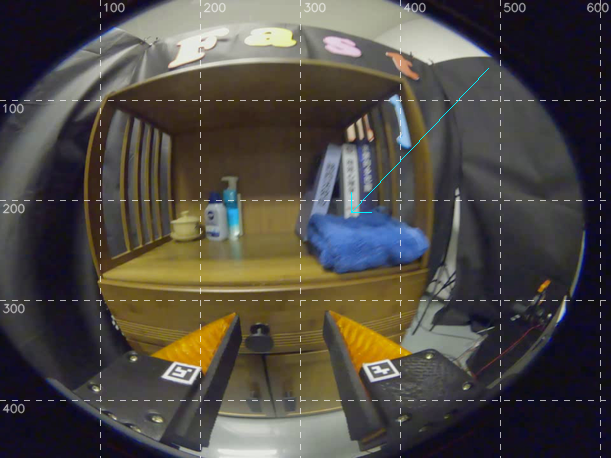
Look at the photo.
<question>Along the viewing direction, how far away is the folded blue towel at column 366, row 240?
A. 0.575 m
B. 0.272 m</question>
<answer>B</answer>
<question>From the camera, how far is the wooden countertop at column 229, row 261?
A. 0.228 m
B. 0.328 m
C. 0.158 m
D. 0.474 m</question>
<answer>B</answer>
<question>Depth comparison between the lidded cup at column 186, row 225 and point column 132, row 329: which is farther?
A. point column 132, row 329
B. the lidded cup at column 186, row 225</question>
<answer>B</answer>
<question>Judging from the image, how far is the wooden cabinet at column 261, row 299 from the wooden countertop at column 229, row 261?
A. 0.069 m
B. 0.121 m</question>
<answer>B</answer>
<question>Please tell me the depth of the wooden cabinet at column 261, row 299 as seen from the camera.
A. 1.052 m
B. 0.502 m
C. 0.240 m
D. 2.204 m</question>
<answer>C</answer>
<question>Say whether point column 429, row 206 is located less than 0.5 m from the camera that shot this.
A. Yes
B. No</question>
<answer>A</answer>
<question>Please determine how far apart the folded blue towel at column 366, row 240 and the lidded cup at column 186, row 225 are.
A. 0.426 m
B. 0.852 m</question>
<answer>A</answer>
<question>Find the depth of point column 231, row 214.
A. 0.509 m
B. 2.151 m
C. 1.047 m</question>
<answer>A</answer>
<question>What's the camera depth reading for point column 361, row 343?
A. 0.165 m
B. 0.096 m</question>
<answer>B</answer>
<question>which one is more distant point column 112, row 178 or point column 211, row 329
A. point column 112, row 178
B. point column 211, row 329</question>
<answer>A</answer>
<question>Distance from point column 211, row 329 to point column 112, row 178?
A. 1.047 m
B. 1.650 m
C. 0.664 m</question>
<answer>C</answer>
